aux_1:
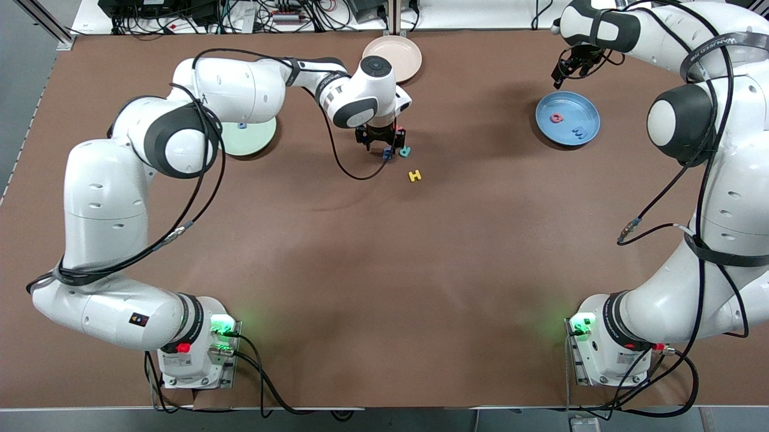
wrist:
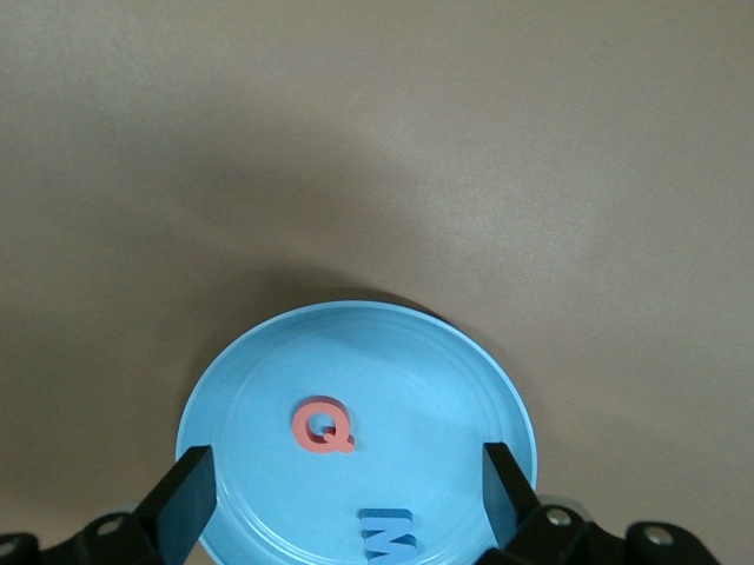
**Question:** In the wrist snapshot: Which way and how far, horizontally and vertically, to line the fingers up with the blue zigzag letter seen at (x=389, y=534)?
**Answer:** Right: 1.8 cm; down: 10.2 cm.

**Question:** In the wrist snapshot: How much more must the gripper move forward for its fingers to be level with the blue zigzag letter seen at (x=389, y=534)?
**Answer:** About 9.5 cm.

